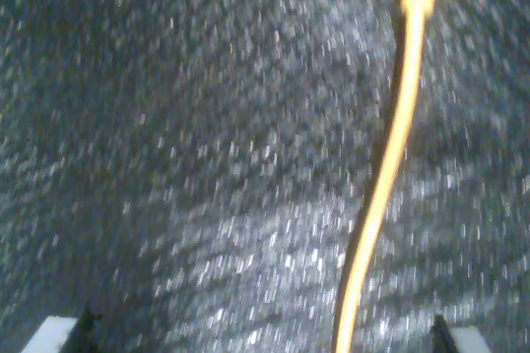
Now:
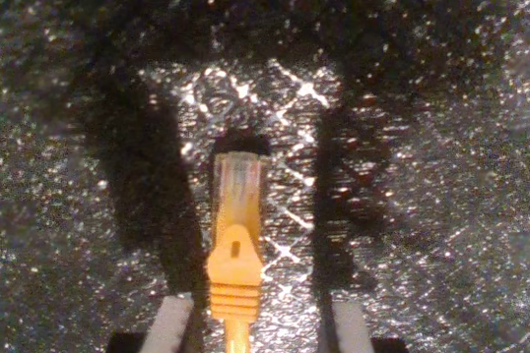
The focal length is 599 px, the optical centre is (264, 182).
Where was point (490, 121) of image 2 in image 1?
out of view
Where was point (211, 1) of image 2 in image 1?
out of view
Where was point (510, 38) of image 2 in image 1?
out of view
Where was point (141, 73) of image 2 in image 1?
out of view
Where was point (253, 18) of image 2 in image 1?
out of view
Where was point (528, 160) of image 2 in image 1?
out of view
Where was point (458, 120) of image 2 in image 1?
out of view
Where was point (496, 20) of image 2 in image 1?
out of view
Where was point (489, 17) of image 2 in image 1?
out of view
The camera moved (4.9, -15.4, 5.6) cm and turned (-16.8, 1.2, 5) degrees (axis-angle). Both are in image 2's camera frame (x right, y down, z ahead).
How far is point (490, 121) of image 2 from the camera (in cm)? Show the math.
Match in image 1: out of view, so can't triangulate
Estimated depth ≈ 12.6 cm
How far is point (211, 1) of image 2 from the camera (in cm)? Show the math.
Match in image 1: out of view, so can't triangulate
Estimated depth ≈ 11.1 cm
